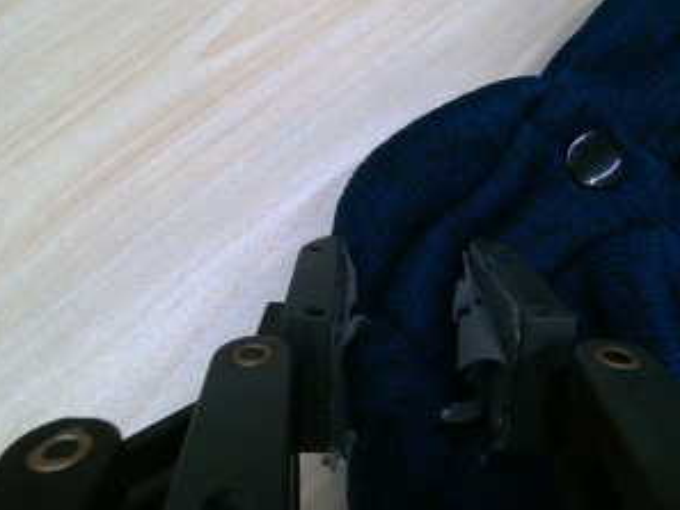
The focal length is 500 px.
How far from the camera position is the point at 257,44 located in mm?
141

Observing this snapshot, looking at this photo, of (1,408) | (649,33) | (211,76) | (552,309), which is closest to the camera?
(552,309)

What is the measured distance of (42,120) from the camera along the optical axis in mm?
138

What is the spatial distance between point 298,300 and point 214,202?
60 millimetres

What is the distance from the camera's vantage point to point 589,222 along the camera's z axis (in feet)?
0.276

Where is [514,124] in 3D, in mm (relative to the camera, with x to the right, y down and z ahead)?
(31, -23, 86)

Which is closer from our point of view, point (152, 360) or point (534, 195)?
point (534, 195)

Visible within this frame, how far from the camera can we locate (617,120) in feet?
0.288

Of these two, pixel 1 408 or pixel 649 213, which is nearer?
pixel 649 213

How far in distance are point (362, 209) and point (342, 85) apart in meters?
0.062

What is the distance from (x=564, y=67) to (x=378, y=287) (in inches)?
2.28

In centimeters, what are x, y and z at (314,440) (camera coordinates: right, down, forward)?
(-0.4, 2.7, 7.3)

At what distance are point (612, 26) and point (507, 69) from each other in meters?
0.038

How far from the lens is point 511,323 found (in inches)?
2.70

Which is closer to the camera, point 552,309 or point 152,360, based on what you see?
point 552,309

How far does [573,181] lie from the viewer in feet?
0.280

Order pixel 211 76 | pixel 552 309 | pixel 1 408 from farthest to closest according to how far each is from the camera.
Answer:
pixel 211 76, pixel 1 408, pixel 552 309

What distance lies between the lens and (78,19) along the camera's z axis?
14.8 centimetres

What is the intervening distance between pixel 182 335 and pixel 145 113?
0.062 m

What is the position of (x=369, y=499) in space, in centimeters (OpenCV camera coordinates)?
(0.5, 3.9, 7.9)

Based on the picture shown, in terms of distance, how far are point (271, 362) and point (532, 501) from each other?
4.4 centimetres

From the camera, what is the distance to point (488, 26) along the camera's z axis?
5.41 inches

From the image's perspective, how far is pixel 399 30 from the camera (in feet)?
0.456
